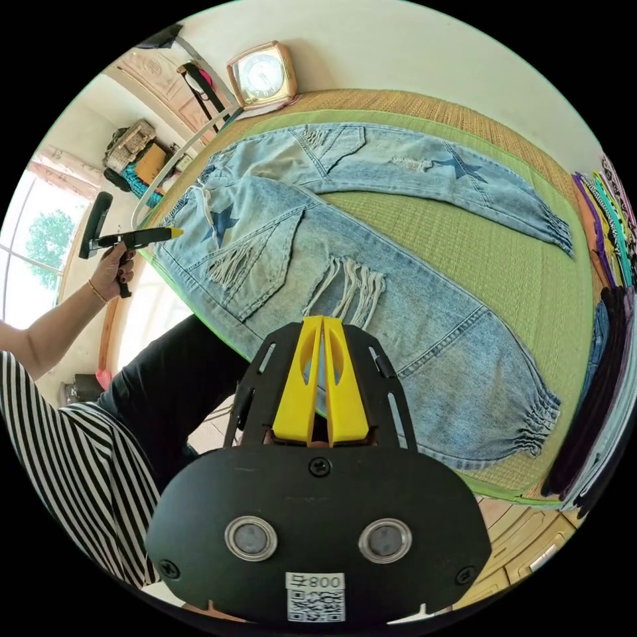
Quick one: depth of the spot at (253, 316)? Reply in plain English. The camera depth at the spot at (253, 316) is 198 mm.
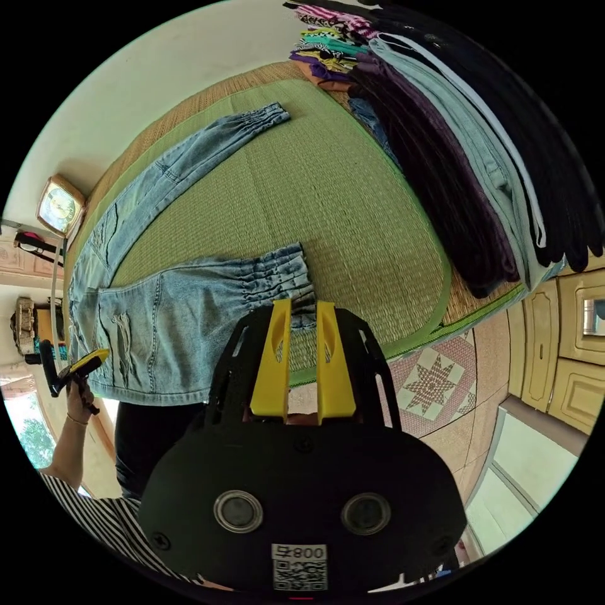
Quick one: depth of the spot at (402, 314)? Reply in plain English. The camera depth at the spot at (402, 314) is 131 mm.
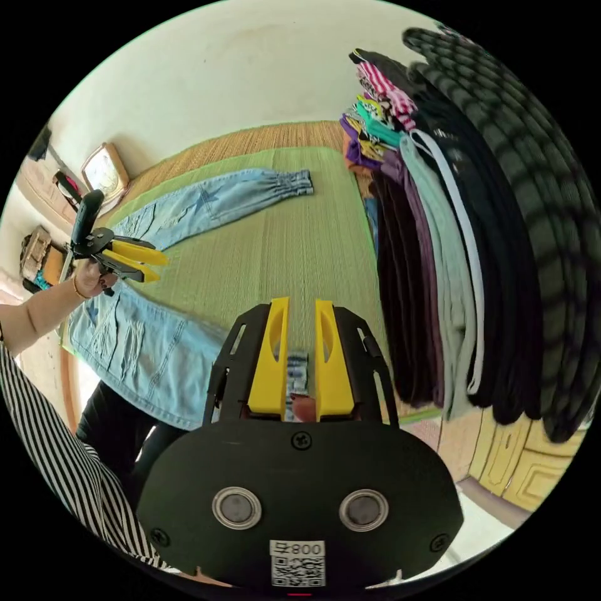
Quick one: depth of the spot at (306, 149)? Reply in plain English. The camera depth at the spot at (306, 149) is 300 mm.
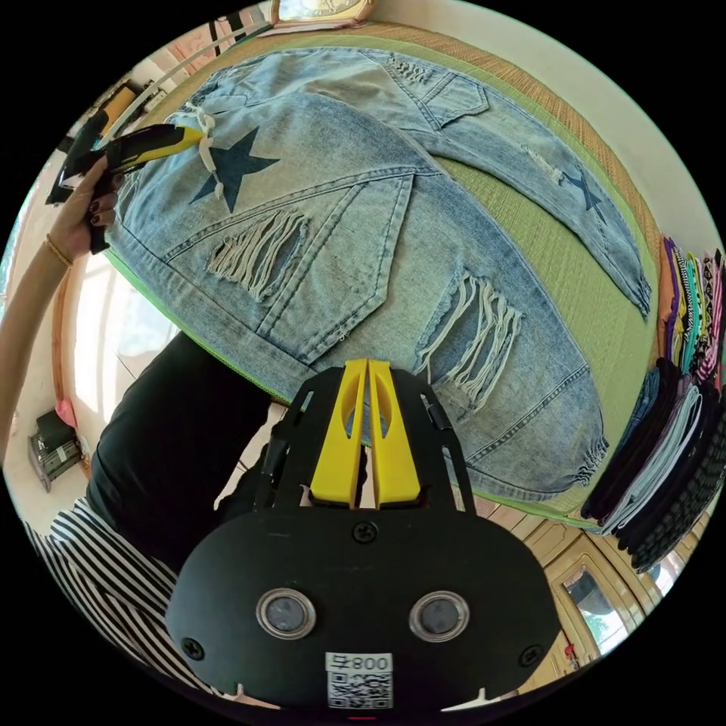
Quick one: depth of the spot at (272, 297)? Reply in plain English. The camera depth at the spot at (272, 297) is 123 mm.
